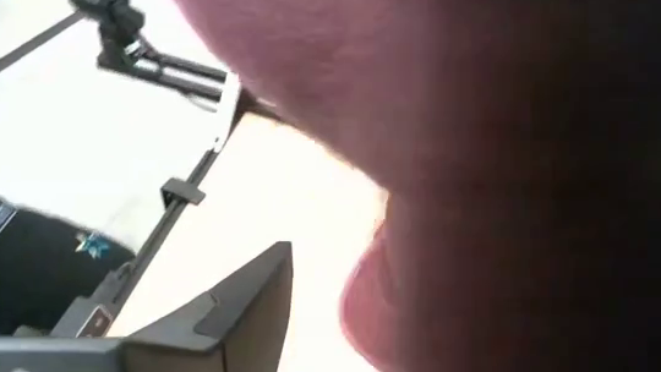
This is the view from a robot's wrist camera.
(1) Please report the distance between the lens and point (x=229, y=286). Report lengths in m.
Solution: 0.076 meters
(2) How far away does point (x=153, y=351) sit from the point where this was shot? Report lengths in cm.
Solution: 4.0 centimeters
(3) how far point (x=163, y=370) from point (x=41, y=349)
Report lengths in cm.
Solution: 1.1 centimeters
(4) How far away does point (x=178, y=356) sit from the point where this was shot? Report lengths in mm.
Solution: 45 millimeters
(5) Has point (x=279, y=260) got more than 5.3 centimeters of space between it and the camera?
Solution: Yes
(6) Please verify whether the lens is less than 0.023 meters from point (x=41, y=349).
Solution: No
